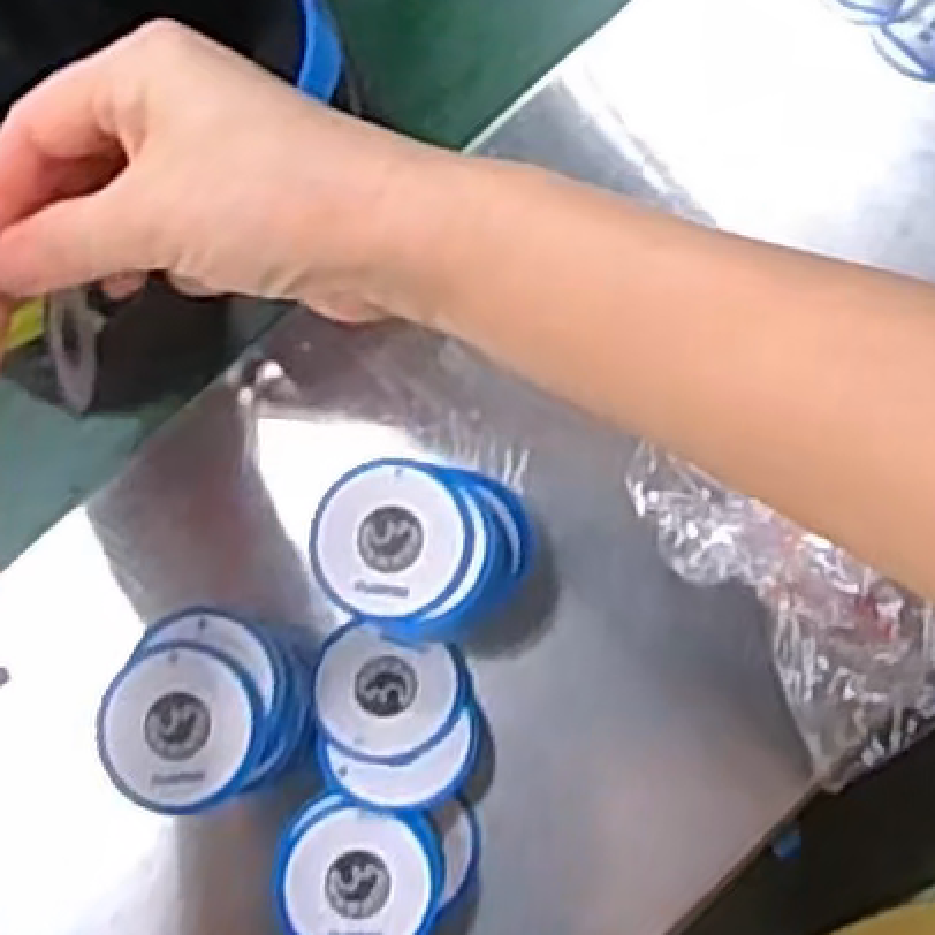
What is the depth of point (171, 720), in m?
0.442
